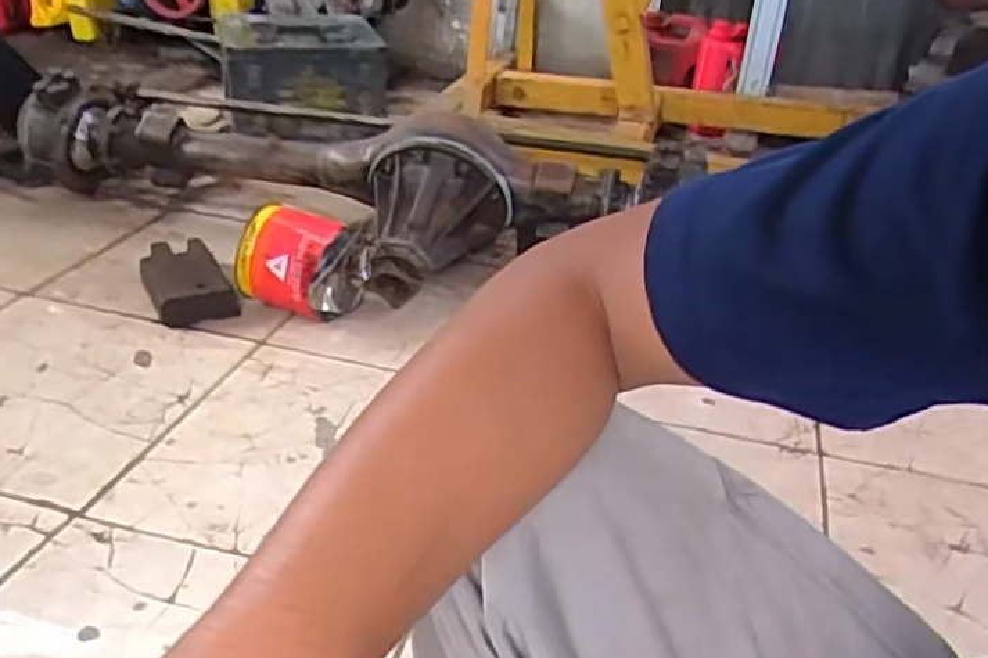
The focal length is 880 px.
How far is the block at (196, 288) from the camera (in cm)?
142.9
